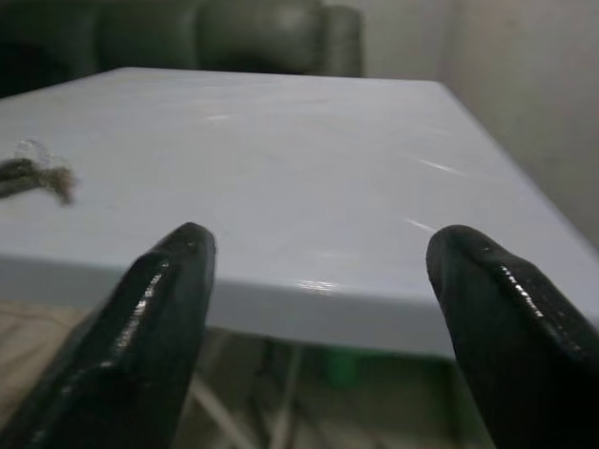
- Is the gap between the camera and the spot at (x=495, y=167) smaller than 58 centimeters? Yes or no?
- yes
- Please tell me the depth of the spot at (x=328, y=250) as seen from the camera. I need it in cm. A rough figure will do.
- 24 centimeters
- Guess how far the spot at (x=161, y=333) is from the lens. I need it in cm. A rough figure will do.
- 6 centimeters
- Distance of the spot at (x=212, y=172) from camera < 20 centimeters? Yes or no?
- no
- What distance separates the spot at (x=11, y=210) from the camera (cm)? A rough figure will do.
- 28 centimeters
